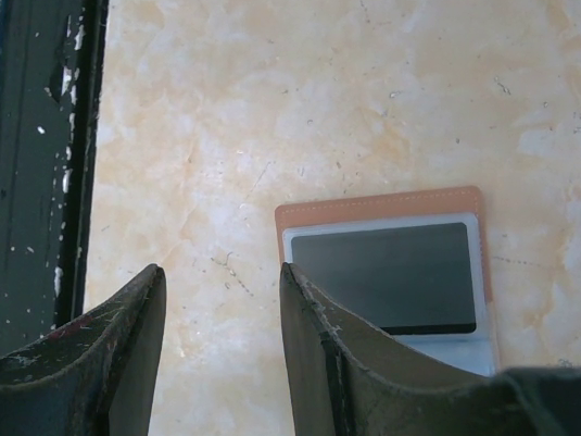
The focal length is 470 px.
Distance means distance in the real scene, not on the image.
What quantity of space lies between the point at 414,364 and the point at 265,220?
0.628 feet

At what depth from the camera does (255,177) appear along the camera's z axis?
10.51 inches

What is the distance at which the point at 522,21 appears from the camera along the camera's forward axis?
0.811 ft

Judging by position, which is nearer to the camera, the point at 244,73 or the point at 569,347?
the point at 569,347

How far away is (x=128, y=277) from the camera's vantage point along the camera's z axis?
0.278 metres

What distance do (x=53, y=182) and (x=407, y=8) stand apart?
23.4 centimetres

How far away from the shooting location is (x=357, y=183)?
0.258 m

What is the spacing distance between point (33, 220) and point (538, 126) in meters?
0.295

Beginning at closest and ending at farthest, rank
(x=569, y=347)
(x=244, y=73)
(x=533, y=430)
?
1. (x=533, y=430)
2. (x=569, y=347)
3. (x=244, y=73)

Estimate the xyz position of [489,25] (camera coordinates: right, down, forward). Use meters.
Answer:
(0.100, -0.098, 0.249)

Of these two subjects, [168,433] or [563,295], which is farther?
[168,433]

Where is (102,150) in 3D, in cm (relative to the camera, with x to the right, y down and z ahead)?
(-11.8, -4.2, 28.3)

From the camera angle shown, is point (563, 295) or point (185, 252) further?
point (185, 252)

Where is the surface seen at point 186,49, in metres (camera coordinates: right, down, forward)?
(-0.063, -0.102, 0.276)

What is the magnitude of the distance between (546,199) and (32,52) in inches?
12.41

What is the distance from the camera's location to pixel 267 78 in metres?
0.268

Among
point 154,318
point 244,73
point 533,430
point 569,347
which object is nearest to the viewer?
point 533,430

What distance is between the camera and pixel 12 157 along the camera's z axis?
11.44 inches

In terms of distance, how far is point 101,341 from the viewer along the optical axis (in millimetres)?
83

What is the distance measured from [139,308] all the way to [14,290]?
23.9cm

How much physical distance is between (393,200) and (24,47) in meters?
0.256

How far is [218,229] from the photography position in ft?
0.885

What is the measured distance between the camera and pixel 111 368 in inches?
3.06
